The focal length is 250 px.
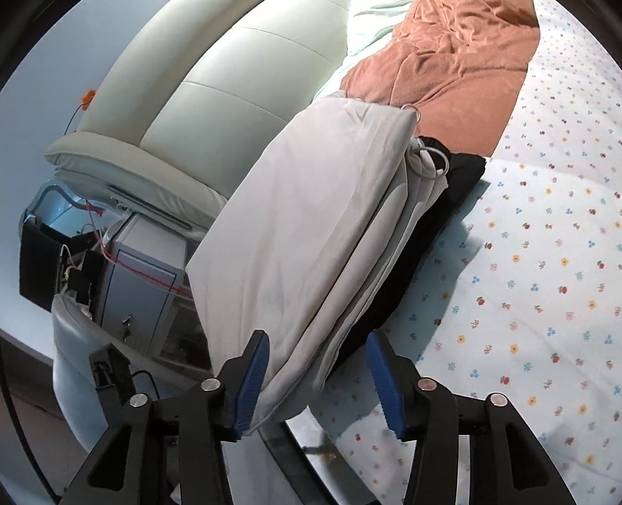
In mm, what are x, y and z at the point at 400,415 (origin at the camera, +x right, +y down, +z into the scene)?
(27, 49, 62)

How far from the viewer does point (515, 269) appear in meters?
0.128

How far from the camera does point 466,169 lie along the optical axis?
0.196 metres

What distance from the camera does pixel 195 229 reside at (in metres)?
0.597

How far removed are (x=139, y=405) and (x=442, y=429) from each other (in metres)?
0.094

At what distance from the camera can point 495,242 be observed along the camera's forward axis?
15.0 cm

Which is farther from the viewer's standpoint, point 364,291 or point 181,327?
point 181,327

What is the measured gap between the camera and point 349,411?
6.79 inches

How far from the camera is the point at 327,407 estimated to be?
0.190m

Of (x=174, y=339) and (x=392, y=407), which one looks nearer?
(x=392, y=407)

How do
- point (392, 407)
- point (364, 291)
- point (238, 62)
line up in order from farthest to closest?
1. point (238, 62)
2. point (364, 291)
3. point (392, 407)

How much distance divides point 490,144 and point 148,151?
2.341ft

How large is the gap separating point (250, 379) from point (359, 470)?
0.454 feet

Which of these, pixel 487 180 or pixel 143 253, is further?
pixel 143 253

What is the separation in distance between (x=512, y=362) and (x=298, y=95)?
2.254 ft

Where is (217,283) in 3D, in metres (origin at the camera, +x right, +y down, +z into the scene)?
(-0.116, 0.038, 0.301)

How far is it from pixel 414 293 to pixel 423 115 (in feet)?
0.867

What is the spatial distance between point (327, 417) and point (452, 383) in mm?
113

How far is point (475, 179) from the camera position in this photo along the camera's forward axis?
0.619 feet

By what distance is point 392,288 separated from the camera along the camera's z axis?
0.200 metres

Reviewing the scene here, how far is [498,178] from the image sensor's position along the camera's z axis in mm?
170

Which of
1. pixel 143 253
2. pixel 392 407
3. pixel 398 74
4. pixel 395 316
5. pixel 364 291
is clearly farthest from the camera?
pixel 143 253

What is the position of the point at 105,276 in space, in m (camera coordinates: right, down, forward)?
(-0.439, 0.040, 0.410)
